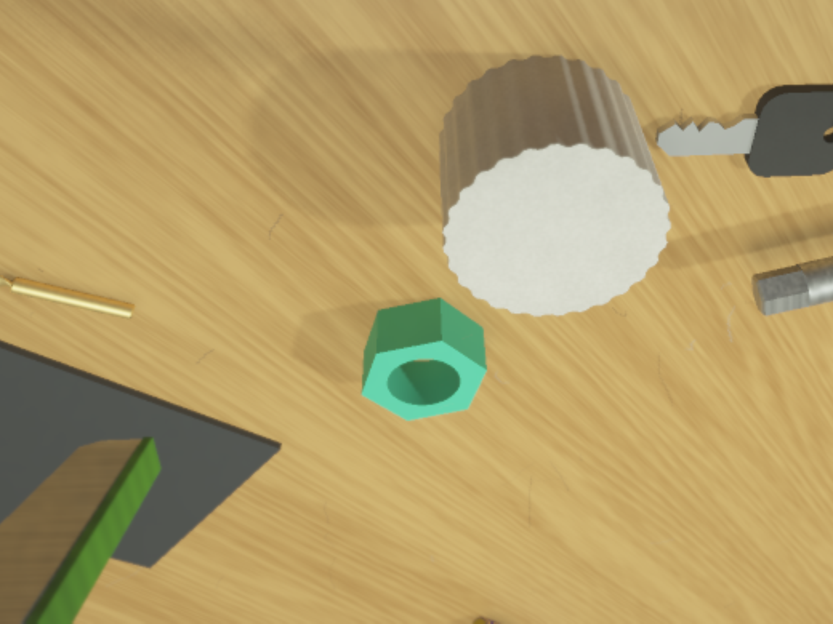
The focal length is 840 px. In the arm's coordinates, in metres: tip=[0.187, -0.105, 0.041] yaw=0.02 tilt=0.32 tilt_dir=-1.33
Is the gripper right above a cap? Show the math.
Cap: at (548, 188)
Spot straight below the gripper: (555, 187)
Gap right in the picture: about -0.001 m
Gap up in the picture: about 0.000 m
Picture right, in the arm's axes = (cos(yaw), sin(yaw)) = (cos(0.02), sin(0.02)) = (1.000, 0.020)
Picture up, in the arm's axes = (-sin(yaw), cos(yaw)) = (-0.020, 1.000)
Move = gap right * picture right + gap up * picture up = -0.001 * (1.000, 0.020) + 0.000 * (-0.020, 1.000) = (-0.001, 0.000) m
Goal = tip + move = (0.187, -0.105) + (-0.001, 0.000) = (0.186, -0.105) m
Length of the move = sqrt((-0.001)^2 + 0.000^2) = 0.001 m
Lined up (within 0.02 m)? 0.001 < 0.02, so yes
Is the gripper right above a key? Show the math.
Key: at (776, 132)
Spot straight below the gripper: (555, 187)
Gap right in the picture: about 0.048 m
Gap up in the picture: about -0.011 m (measured in the arm's xy plane; from this camera angle, the point appears above the landing spot)
Picture right, in the arm's axes = (cos(yaw), sin(yaw)) = (cos(0.02), sin(0.02)) = (1.000, 0.020)
Picture up, in the arm's axes = (-sin(yaw), cos(yaw)) = (-0.020, 1.000)
Move = gap right * picture right + gap up * picture up = 0.048 * (1.000, 0.020) + (-0.011) * (-0.020, 1.000) = (0.048, -0.010) m
Goal = tip + move = (0.187, -0.105) + (0.048, -0.010) = (0.235, -0.115) m
Length of the move = sqrt(0.048^2 + (-0.010)^2) = 0.049 m
Lined up (within 0.02 m)? 0.049 >= 0.02, so no
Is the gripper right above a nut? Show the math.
Nut: at (426, 378)
Spot straight below the gripper: (555, 187)
Gap right in the picture: about -0.028 m
Gap up in the picture: about -0.074 m
Picture right, in the arm's axes = (cos(yaw), sin(yaw)) = (cos(0.02), sin(0.02)) = (1.000, 0.020)
Picture up, in the arm's axes = (-sin(yaw), cos(yaw)) = (-0.020, 1.000)
Move = gap right * picture right + gap up * picture up = -0.028 * (1.000, 0.020) + (-0.074) * (-0.020, 1.000) = (-0.027, -0.075) m
Goal = tip + move = (0.187, -0.105) + (-0.027, -0.075) = (0.160, -0.180) m
Length of the move = sqrt((-0.027)^2 + (-0.075)^2) = 0.080 m
Lined up (within 0.02 m)? 0.080 >= 0.02, so no
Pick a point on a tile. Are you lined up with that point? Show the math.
Tile: at (40, 423)
Spot straight below the gripper: (555, 187)
Gap right in the picture: about -0.124 m
Gap up in the picture: about -0.083 m
Picture right, in the arm's axes = (cos(yaw), sin(yaw)) = (cos(0.02), sin(0.02)) = (1.000, 0.020)
Picture up, in the arm's axes = (-sin(yaw), cos(yaw)) = (-0.020, 1.000)
Move = gap right * picture right + gap up * picture up = -0.124 * (1.000, 0.020) + (-0.083) * (-0.020, 1.000) = (-0.122, -0.085) m
Goal = tip + move = (0.187, -0.105) + (-0.122, -0.085) = (0.065, -0.190) m
Length of the move = sqrt((-0.122)^2 + (-0.085)^2) = 0.149 m
Lined up (within 0.02 m)? 0.149 >= 0.02, so no
